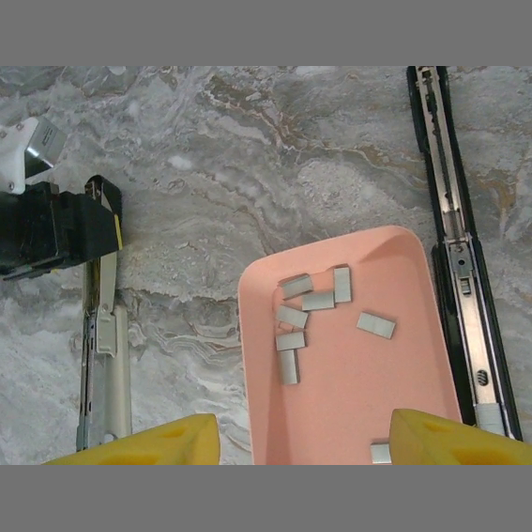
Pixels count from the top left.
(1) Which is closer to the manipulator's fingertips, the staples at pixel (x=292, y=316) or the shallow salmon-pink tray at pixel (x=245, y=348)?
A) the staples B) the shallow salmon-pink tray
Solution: B
